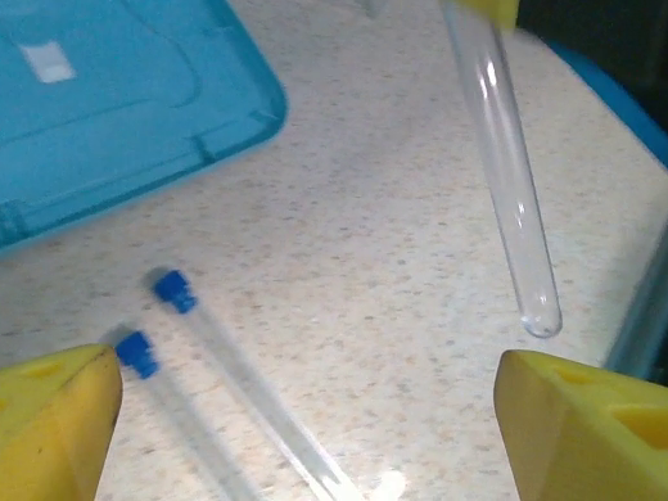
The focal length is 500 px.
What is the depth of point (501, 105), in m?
0.153
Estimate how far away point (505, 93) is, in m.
0.153
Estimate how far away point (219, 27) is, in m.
0.341
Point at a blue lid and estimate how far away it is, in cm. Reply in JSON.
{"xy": [75, 70], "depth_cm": 28.4}
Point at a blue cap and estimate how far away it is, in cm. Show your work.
Position in the image: (172, 288)
Opposite edges: (163, 276), (188, 310)
Size in the image = sqrt((188 - 163)**2 + (310 - 276)**2) = 42 px
True size ~ 2.1 cm
Distance from the camera = focal length * true size / size in the image = 500 * 2.1 / 42 = 25.0 cm
